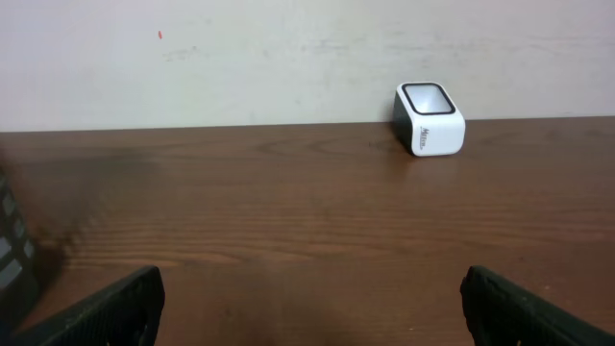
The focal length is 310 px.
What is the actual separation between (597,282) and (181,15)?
2.075 ft

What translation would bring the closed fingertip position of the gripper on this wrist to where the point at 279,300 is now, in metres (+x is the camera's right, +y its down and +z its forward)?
(-0.027, 0.080, 0.184)

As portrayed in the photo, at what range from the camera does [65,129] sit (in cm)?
59.4

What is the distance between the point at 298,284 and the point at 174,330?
0.363ft

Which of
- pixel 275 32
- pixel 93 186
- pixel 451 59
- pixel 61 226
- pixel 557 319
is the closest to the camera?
pixel 557 319

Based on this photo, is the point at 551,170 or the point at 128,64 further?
the point at 128,64

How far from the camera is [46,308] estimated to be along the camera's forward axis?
272mm

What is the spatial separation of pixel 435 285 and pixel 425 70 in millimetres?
407

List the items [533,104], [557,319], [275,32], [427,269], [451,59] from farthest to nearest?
1. [533,104]
2. [451,59]
3. [275,32]
4. [427,269]
5. [557,319]

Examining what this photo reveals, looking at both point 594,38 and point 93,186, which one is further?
point 594,38

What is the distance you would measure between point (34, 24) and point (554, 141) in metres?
0.903

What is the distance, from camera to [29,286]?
27.3 cm

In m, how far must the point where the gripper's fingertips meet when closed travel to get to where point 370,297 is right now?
0.209

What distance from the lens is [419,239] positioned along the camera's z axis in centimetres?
34.3

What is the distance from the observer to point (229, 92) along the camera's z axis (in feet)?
1.854

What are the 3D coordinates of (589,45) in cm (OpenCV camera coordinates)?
(50.7, -23.2, 56.0)

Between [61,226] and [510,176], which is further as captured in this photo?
[510,176]

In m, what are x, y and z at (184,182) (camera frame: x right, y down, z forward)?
(-0.179, 0.012, 0.444)

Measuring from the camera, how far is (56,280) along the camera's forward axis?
0.977 ft

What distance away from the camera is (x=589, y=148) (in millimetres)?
523

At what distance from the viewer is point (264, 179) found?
0.450m

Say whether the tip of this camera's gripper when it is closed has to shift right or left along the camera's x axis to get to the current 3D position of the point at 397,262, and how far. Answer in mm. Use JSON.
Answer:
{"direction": "right", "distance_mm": 89}

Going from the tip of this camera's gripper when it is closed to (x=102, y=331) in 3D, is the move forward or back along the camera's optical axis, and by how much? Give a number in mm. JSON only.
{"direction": "back", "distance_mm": 26}

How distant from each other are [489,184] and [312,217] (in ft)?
0.844

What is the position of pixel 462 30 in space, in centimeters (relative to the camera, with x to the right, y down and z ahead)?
(26.2, -24.6, 53.0)

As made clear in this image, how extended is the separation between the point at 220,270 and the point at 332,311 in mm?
117

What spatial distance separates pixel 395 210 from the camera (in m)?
0.386
